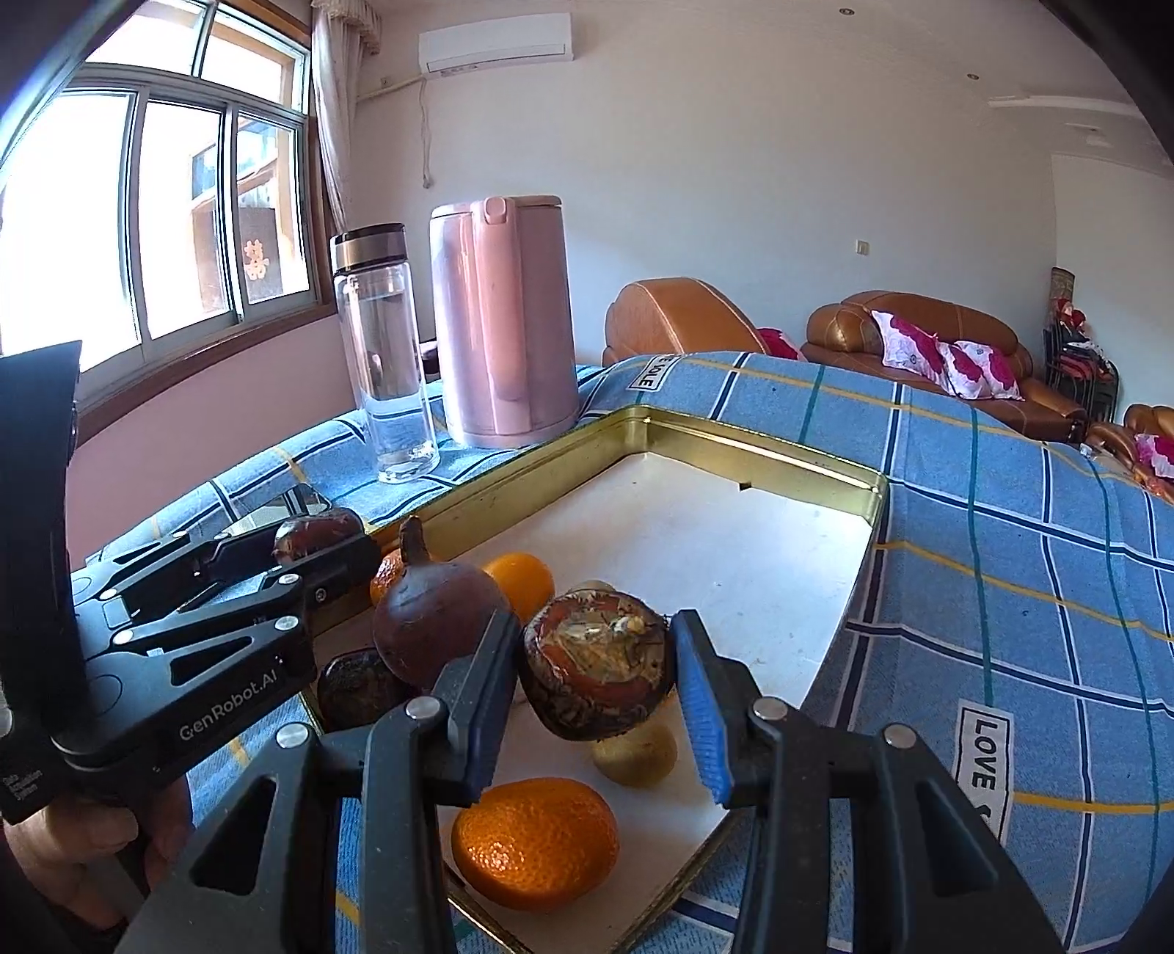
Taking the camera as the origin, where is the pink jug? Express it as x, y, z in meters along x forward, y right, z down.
(0.271, -0.064, -0.173)

